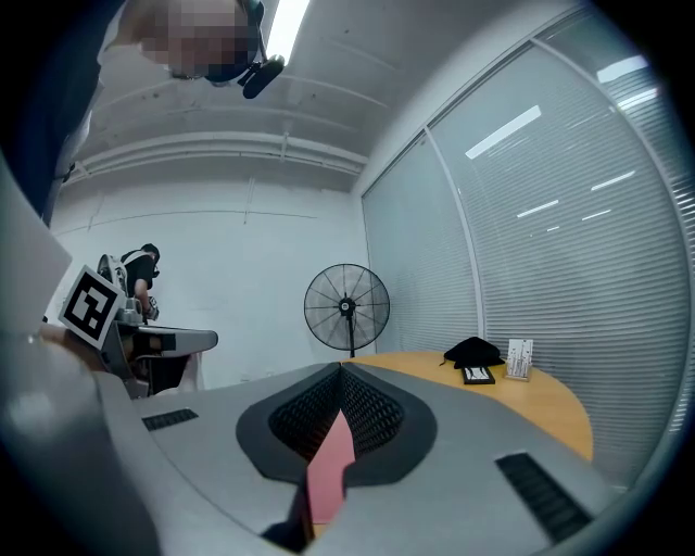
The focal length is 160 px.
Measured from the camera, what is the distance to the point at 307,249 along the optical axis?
171.1cm

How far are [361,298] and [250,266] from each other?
1.100 meters

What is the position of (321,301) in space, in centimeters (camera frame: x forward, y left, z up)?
(143.0, 22.2, -16.8)

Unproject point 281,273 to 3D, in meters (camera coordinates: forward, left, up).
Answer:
(1.565, 0.649, 0.092)

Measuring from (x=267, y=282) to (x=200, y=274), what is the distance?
67.5cm

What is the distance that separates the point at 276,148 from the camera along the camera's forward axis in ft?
4.366

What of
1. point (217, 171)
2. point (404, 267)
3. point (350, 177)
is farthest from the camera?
point (350, 177)

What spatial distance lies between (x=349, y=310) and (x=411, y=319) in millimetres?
517

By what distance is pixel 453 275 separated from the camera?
89.5cm

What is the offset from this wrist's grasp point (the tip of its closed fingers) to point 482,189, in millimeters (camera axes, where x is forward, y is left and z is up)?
(566, -747, 561)

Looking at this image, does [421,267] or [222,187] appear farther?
[222,187]

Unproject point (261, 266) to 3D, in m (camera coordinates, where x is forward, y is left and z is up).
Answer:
(1.495, 0.841, 0.155)

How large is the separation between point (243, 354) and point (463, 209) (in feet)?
6.664

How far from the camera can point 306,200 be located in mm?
1802

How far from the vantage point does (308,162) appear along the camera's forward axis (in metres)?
1.568

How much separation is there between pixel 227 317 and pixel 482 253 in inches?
77.64

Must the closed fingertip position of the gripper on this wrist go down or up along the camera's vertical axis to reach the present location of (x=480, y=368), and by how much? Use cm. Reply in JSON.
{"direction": "down", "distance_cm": 28.0}

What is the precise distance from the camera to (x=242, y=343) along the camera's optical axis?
51.73 inches

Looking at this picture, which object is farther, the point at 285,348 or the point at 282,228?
the point at 282,228

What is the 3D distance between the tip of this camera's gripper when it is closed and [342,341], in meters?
1.353

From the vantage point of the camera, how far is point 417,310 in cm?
115.6

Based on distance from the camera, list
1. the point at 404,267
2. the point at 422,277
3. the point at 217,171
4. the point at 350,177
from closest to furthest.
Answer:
the point at 422,277 < the point at 404,267 < the point at 217,171 < the point at 350,177

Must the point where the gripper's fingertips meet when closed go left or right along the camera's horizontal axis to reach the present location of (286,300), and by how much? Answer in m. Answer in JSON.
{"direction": "left", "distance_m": 0.588}

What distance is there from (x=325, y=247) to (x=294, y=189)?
0.816 metres

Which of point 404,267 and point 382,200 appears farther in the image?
point 382,200

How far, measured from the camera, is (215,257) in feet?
4.360

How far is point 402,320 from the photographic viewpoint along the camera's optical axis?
1298 mm
